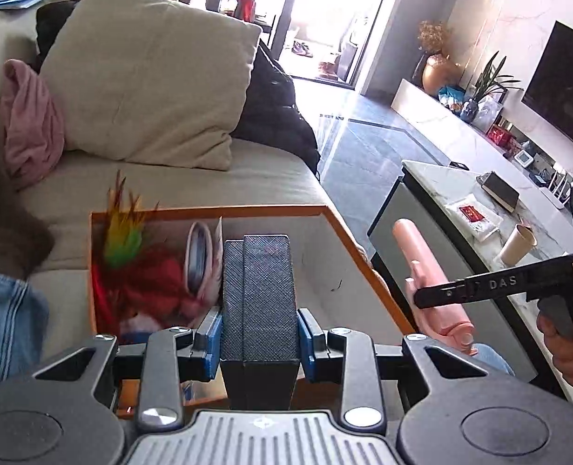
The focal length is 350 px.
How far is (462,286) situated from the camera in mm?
244

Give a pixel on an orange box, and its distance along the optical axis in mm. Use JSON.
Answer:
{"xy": [214, 211], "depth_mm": 371}

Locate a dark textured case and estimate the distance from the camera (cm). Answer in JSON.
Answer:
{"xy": [257, 285], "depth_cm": 13.7}

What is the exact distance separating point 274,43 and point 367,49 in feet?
2.778

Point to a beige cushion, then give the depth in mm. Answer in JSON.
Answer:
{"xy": [152, 80], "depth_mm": 552}

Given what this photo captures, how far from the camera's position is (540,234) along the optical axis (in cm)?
94.5

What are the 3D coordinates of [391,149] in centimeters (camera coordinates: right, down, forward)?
(66.8, -52.5, 209.5)

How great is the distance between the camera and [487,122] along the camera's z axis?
214.7cm

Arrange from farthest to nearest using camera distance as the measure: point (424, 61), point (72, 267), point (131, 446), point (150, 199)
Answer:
point (424, 61)
point (150, 199)
point (72, 267)
point (131, 446)

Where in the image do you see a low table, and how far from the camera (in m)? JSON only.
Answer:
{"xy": [470, 210], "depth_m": 0.842}

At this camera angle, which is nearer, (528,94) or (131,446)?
(131,446)

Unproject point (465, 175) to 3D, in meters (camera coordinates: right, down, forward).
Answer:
(0.598, -0.189, 1.046)

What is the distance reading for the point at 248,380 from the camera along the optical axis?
0.409ft

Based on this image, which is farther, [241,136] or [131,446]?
[241,136]

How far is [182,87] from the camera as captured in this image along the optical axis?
579mm

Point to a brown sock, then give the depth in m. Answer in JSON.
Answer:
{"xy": [3, 229], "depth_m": 0.336}

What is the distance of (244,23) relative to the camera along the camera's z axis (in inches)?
27.24

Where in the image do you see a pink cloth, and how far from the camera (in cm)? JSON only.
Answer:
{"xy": [30, 126], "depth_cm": 42.0}

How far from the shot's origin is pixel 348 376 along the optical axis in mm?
78

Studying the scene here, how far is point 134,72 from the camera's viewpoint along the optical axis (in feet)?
1.760

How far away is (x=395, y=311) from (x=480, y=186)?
0.876 m

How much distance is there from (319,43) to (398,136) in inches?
47.27

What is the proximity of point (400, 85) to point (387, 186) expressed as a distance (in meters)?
1.488
